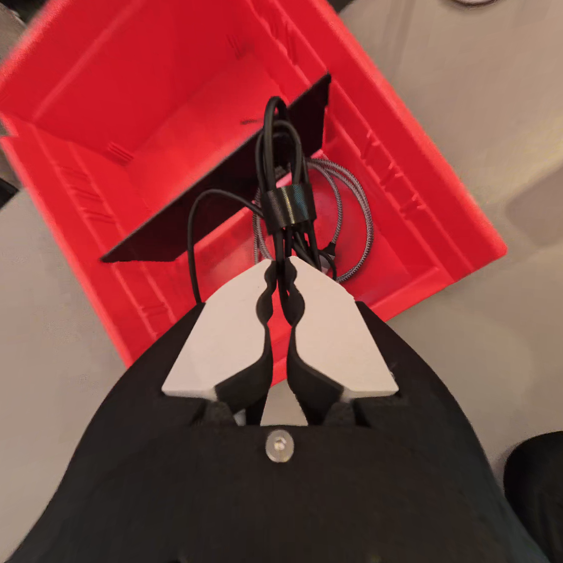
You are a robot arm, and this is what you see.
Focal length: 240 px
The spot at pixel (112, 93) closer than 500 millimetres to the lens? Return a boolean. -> true
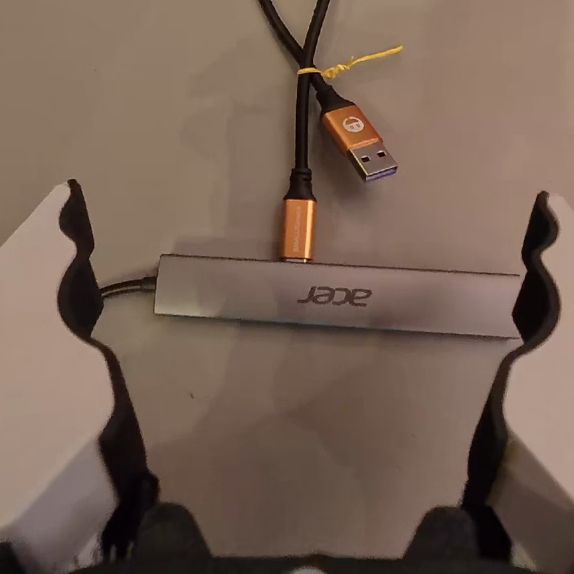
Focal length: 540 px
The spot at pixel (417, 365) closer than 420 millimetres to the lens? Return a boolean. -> true
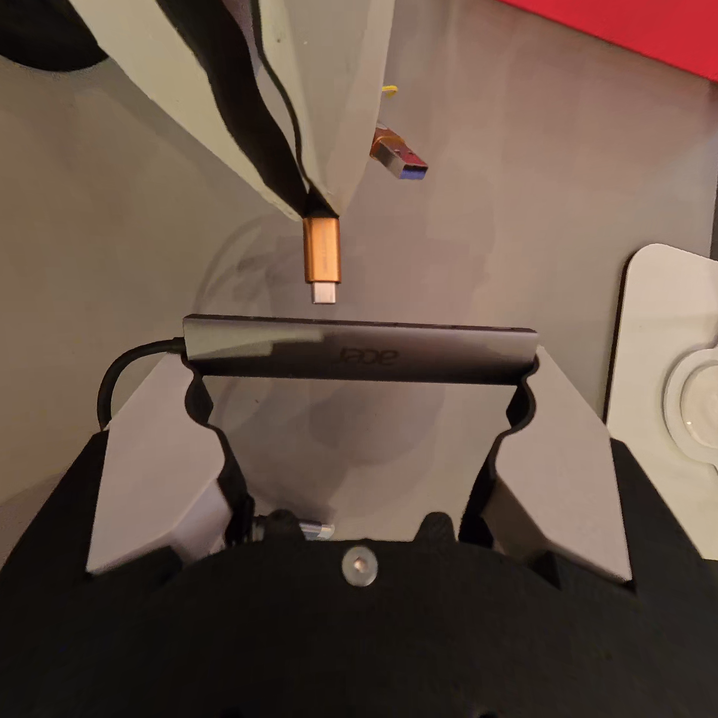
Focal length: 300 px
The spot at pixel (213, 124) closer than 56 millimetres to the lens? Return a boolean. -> false
